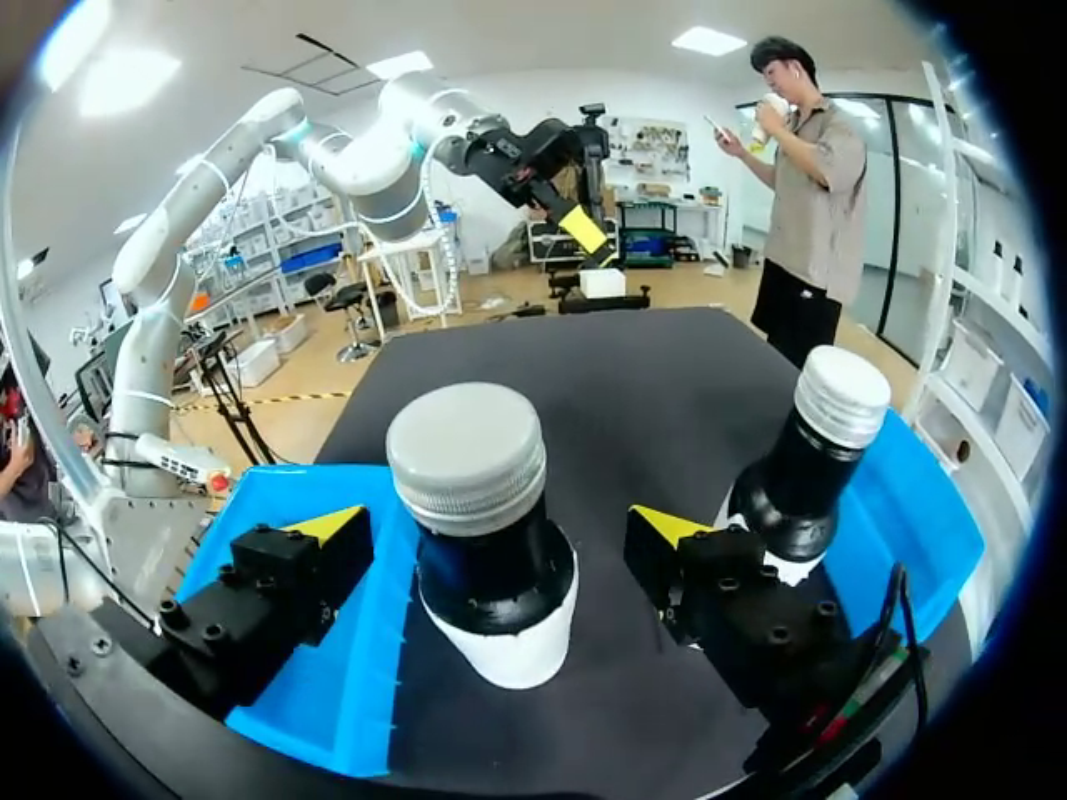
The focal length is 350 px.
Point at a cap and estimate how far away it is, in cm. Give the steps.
Pixel: (464, 445)
Endpoints: (394, 478), (543, 441)
Size in pixels = √((543 − 394)² + (478 − 441)²) = 154 px
True size ≈ 3.6 cm
Depth = focal length × true size / size in pixels = 350 × 3.6 / 154 = 8.2 cm
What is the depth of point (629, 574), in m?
0.228
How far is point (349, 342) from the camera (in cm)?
264.0
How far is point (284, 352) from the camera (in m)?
2.629
